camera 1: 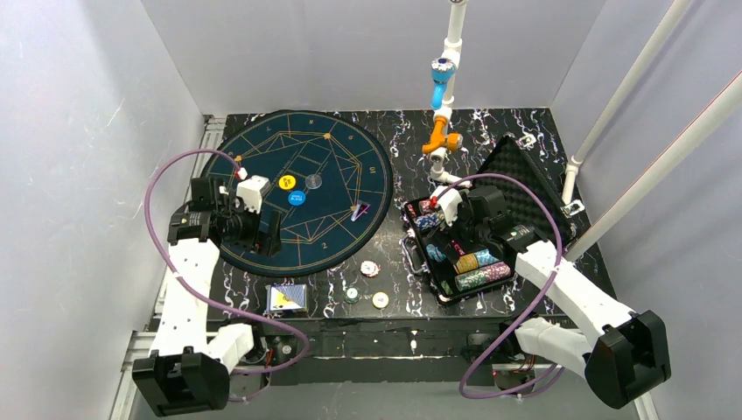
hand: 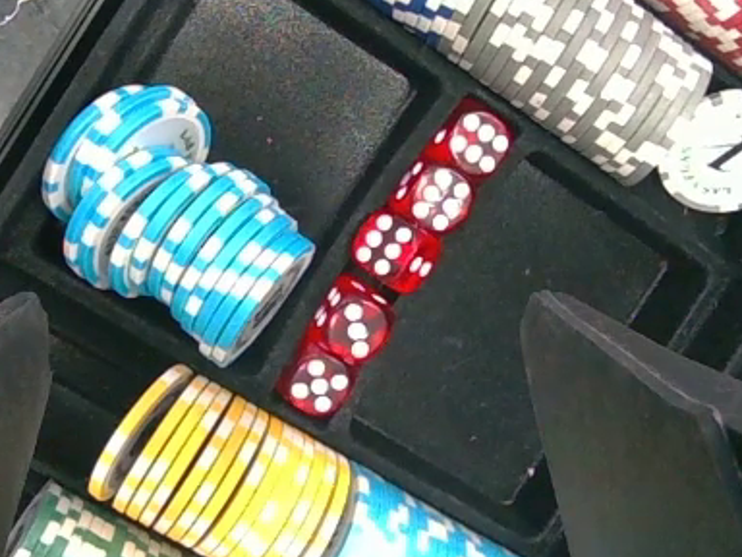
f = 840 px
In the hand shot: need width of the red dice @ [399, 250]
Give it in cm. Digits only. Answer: 2.2
